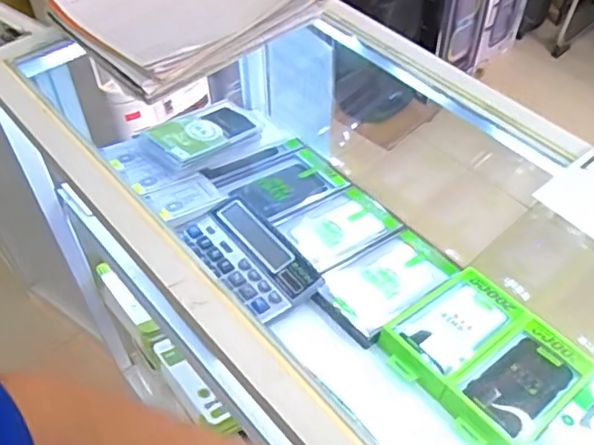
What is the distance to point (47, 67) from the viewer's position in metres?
0.766

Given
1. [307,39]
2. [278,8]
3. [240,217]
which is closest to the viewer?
[278,8]

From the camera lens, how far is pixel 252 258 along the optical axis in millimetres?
790

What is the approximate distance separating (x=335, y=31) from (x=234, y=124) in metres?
0.247

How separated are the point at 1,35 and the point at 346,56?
0.491 m

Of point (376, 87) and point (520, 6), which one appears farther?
point (520, 6)

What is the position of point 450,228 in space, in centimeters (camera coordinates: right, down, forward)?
(22.5, 0.8, 89.2)

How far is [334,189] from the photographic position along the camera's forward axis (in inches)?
36.93

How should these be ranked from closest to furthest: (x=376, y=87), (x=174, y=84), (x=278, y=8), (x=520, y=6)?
(x=174, y=84) < (x=278, y=8) < (x=376, y=87) < (x=520, y=6)

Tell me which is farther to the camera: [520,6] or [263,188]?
[520,6]

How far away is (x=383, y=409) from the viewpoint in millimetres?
676

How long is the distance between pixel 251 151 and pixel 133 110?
73.4cm

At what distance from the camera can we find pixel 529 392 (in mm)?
696

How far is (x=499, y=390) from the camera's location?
0.693m

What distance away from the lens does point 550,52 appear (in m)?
2.617

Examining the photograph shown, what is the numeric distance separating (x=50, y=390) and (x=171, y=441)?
0.094 meters

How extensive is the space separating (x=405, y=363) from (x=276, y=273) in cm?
19.1

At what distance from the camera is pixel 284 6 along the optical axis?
720 mm

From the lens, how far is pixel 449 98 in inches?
26.39

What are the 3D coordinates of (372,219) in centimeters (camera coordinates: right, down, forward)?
(11.1, -0.4, 89.4)

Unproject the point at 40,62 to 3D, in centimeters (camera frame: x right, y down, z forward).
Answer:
(-31.4, -19.5, 75.1)

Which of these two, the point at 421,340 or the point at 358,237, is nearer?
the point at 421,340

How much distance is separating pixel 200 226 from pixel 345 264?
20.0 cm
